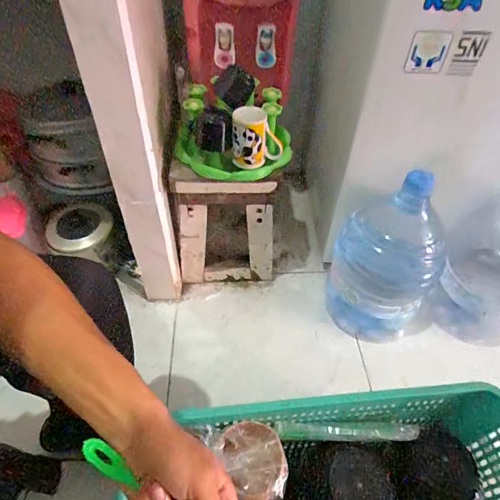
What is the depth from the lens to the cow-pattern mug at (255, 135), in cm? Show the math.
Edge pixels: (254, 106), (254, 169)
Physical span across the line of sight ≈ 12.8 cm
Span in the image = 169 − 106 = 63 px
Focal length ≈ 360 px
Depth = focal length × physical span ÷ span in the image = 360 × 12.8 ÷ 63 = 73.1 cm
